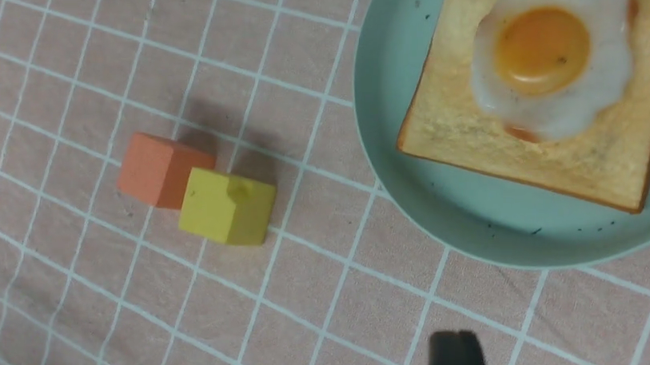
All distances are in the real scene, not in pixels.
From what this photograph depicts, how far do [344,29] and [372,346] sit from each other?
0.170 meters

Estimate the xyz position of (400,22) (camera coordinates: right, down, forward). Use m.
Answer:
(0.039, -0.082, 0.375)

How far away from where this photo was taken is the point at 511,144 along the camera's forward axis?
0.324 meters

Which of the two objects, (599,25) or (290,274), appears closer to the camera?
(599,25)

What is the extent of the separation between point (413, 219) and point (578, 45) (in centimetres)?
10.5

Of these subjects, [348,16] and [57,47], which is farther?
[57,47]

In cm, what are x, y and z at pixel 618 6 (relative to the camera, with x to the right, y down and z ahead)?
(12.3, -7.4, 30.4)

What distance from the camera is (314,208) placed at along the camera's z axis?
394 millimetres

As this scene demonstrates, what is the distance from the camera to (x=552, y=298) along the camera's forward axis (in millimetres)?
325

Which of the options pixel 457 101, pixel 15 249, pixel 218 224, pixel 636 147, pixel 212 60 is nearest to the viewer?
pixel 636 147

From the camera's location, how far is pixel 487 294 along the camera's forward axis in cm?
34.1

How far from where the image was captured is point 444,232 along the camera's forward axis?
0.337m

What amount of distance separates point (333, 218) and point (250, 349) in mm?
90

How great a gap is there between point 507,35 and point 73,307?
325 mm

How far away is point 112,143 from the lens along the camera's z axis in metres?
0.477

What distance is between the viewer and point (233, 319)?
41.3 centimetres

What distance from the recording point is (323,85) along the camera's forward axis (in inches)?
15.76

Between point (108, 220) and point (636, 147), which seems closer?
point (636, 147)

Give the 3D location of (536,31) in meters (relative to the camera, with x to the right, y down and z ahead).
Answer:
(0.092, -0.065, 0.315)

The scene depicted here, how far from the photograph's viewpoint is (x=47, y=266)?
0.494 meters

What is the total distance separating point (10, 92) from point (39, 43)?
43 millimetres

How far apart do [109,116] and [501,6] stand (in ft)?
0.886

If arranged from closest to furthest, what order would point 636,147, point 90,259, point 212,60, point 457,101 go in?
point 636,147 < point 457,101 < point 212,60 < point 90,259
